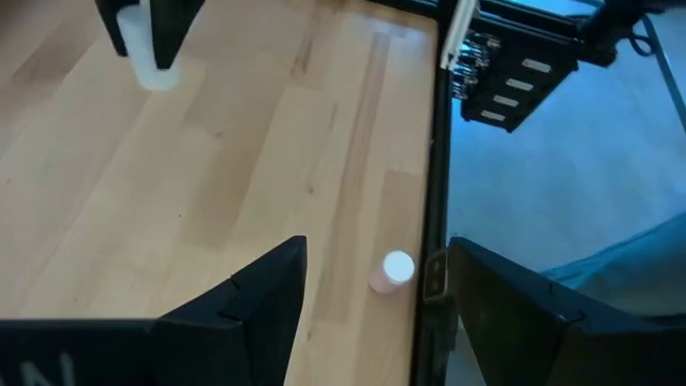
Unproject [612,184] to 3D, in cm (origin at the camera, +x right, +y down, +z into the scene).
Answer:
(120.0, -5.0, 154.7)

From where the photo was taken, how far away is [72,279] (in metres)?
0.30

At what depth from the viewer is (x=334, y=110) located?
429mm

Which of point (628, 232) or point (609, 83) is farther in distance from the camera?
point (609, 83)

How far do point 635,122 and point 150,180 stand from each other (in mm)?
2228

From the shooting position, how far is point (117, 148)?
0.36 m

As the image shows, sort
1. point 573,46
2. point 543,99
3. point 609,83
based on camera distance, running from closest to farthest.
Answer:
point 573,46 < point 543,99 < point 609,83

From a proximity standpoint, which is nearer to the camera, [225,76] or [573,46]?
[225,76]

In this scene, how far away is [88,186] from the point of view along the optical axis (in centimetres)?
33.5

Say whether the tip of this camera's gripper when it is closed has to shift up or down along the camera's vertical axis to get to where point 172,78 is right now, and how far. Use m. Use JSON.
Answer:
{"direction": "up", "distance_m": 0.123}

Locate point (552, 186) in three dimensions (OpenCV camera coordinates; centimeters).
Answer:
(88.7, -4.3, 148.3)

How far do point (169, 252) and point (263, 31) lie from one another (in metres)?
0.32

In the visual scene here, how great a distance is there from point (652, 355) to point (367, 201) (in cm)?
33.9

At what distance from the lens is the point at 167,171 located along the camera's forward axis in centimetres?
35.6

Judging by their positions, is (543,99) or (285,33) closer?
(285,33)

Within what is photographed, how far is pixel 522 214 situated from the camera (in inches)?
54.67

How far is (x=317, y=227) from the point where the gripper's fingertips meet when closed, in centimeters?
25.0

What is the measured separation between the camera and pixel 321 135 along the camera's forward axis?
40.9cm

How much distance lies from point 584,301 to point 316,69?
0.44 meters

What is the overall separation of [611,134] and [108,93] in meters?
2.05

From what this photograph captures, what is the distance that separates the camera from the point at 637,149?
5.496 feet

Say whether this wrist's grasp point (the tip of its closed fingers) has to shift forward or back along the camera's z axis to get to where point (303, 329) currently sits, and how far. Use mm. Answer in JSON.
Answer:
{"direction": "forward", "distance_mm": 201}

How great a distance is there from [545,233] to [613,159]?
0.62 meters

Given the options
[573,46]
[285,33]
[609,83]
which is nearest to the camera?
[285,33]

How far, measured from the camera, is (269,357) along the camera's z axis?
0.246ft

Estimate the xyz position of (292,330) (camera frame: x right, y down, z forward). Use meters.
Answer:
(-0.015, 0.037, 0.094)

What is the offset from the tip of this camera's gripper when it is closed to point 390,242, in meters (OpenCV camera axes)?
(0.036, 0.030, 0.254)
